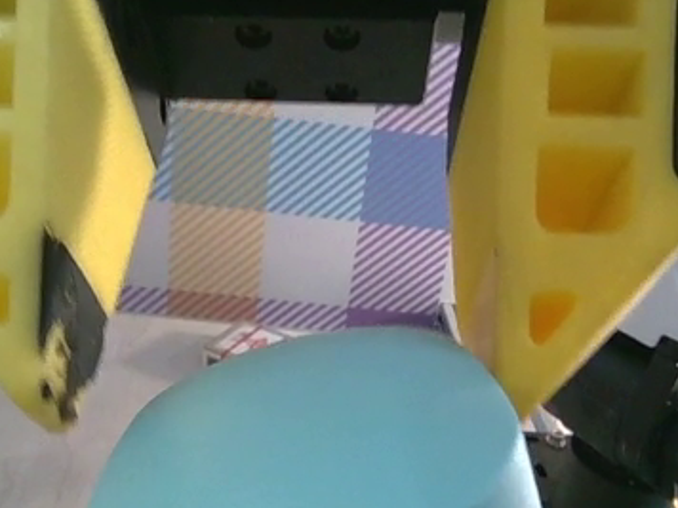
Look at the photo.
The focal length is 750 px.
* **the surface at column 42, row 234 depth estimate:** 0.084 m.
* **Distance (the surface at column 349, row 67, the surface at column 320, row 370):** 0.078 m.
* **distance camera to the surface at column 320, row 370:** 0.082 m.
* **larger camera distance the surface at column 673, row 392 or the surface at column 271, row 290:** The surface at column 271, row 290.
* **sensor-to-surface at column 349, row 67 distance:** 0.143 m.
